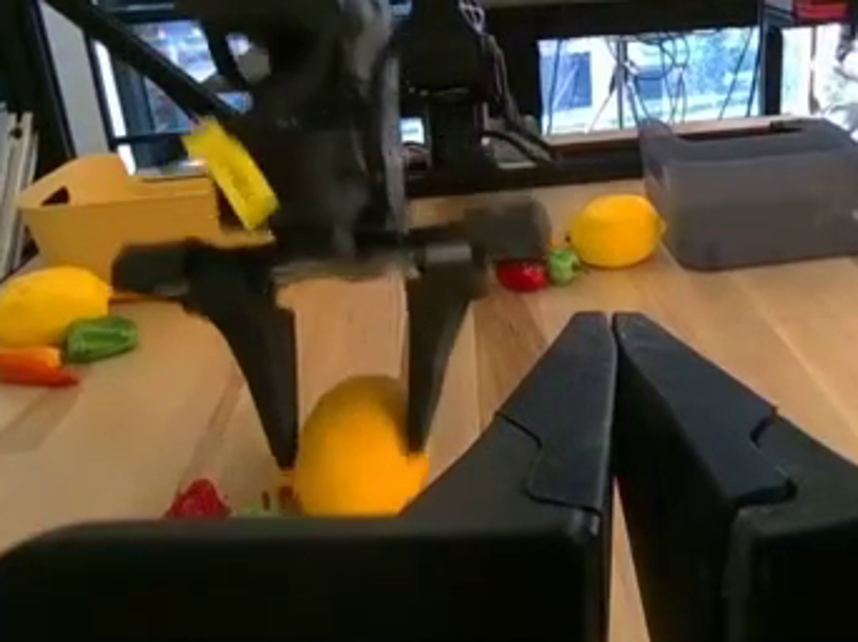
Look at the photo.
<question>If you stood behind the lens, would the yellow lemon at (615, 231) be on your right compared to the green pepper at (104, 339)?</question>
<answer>yes</answer>
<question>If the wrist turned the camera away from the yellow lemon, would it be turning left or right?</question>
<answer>left</answer>
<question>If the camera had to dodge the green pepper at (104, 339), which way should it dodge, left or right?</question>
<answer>right</answer>
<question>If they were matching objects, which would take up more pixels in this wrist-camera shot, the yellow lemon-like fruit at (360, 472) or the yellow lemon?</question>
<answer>the yellow lemon-like fruit</answer>
